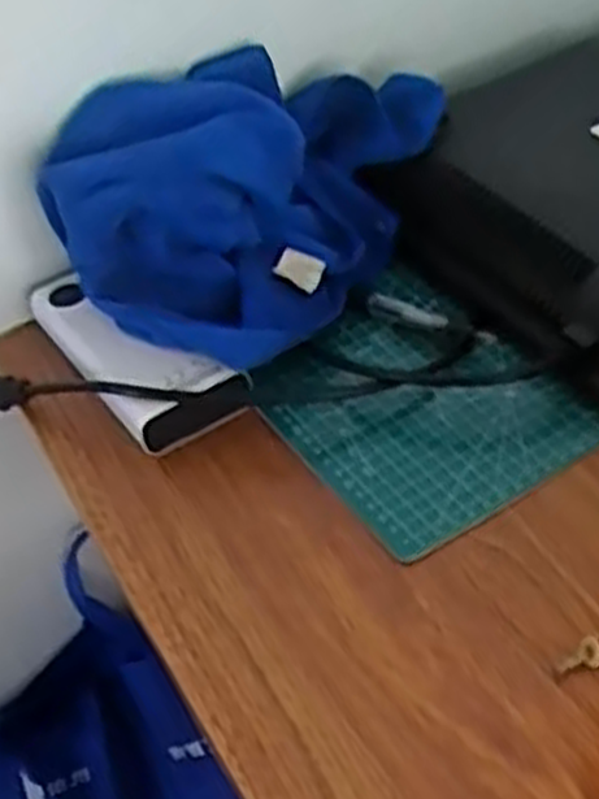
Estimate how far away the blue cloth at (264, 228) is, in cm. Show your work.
Endpoints: (49, 146), (429, 146)
Physical size ≈ 21.9 cm
Size in pixels = 429 - 49 = 380 px
Focal length ≈ 1040 px
Distance = focal length · physical size / size in pixels = 1040 · 21.9 / 380 = 59.9 cm
